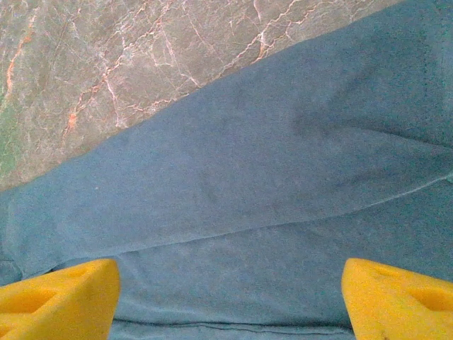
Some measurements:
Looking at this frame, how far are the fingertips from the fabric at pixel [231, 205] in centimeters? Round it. 9cm
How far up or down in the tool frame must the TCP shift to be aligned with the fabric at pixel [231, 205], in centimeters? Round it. down by 3cm
